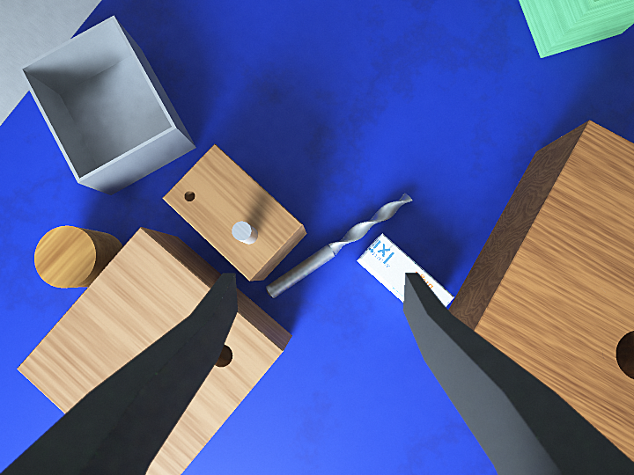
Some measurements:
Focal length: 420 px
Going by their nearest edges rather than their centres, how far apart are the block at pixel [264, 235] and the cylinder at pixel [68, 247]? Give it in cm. around 4.6 cm
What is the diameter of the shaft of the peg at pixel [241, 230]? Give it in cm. around 0.9 cm
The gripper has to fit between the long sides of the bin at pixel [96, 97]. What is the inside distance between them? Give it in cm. around 5.6 cm
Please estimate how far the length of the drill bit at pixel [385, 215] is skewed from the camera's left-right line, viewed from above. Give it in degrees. around 35 degrees
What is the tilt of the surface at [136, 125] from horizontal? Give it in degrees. around 0 degrees
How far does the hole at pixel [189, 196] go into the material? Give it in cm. around 0.5 cm
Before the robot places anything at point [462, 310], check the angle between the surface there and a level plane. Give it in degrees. around 90 degrees
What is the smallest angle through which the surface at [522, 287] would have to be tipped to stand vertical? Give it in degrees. around 90 degrees
